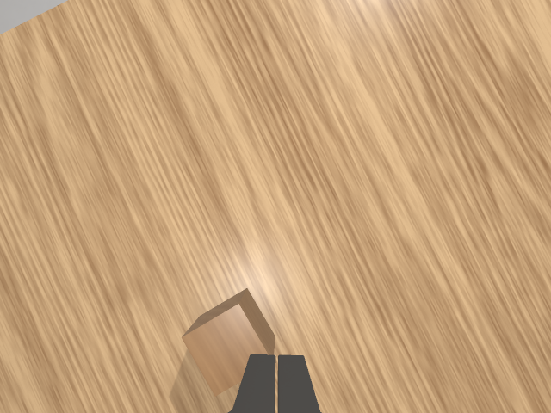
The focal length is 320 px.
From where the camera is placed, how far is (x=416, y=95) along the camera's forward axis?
10.79 inches

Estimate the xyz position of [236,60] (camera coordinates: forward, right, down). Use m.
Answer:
(0.280, -0.035, -0.129)

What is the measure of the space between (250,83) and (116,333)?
249 millimetres

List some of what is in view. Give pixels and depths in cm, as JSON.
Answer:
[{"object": "cube", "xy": [228, 340], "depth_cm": 22.7}]

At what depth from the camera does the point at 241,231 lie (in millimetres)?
277

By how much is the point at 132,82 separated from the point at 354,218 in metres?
0.23

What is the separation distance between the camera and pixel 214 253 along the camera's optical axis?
0.28 metres

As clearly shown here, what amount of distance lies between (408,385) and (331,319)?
8.5cm

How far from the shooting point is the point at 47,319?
281 millimetres

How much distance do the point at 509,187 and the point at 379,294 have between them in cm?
14.3

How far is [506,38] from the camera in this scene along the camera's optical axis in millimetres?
272

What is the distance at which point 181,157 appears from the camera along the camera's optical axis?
0.28 meters

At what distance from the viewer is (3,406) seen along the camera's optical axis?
28.1 cm

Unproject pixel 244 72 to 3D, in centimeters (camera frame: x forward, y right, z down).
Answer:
(28.0, -2.8, -11.8)

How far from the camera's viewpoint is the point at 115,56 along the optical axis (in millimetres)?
284
